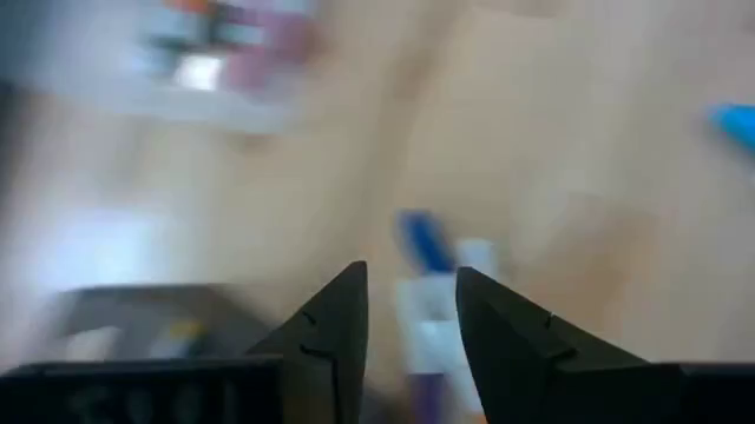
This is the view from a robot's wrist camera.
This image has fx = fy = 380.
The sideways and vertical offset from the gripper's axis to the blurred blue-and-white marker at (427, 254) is 1.6 cm to the right and 4.0 cm down.
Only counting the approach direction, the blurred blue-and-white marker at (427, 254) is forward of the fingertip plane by 10.1 cm.
